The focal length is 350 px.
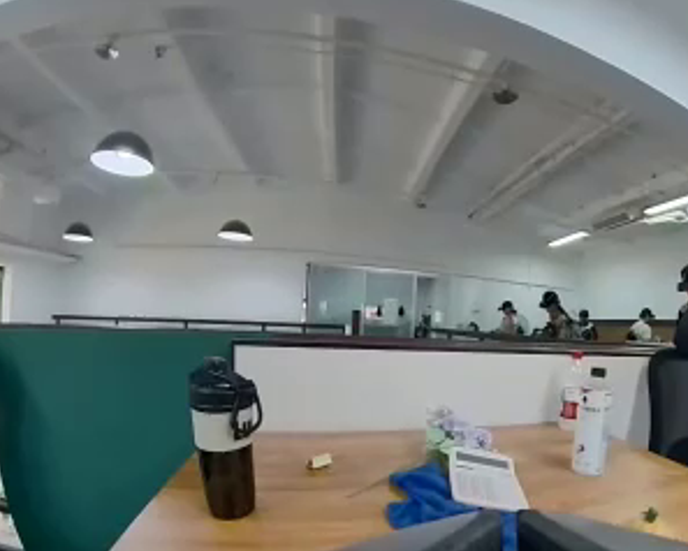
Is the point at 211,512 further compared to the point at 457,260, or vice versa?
the point at 457,260

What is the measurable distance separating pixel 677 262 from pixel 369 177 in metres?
4.922

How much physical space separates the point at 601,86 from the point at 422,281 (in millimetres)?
4739

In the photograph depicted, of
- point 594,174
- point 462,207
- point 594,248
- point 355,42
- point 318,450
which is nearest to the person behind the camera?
point 318,450

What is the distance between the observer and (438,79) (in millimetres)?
3430

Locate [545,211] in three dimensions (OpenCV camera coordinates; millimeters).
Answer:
(3172, -1188, 5107)

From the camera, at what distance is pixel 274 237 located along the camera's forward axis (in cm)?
599.1

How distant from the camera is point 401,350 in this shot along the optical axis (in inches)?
33.39

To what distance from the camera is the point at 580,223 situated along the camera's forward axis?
4583 millimetres

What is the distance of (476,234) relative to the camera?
5.506 m

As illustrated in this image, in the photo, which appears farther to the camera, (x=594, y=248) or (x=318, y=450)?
(x=594, y=248)

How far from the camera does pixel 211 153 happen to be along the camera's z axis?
17.868 feet

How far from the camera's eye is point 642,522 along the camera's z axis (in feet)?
0.913

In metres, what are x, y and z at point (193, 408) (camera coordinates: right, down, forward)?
(-0.204, 0.161, 0.458)

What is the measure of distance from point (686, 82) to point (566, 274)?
4.867 m

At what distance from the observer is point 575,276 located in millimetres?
5169

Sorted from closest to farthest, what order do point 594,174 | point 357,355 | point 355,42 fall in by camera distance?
point 357,355
point 355,42
point 594,174

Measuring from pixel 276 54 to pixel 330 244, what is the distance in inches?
118.68

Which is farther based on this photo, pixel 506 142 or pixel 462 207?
pixel 462 207

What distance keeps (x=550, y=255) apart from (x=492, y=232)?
44.77 inches

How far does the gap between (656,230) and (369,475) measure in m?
5.495

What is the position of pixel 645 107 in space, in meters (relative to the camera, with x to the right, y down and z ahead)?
(1.238, -0.863, 1.141)

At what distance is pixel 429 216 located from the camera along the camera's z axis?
5857 millimetres
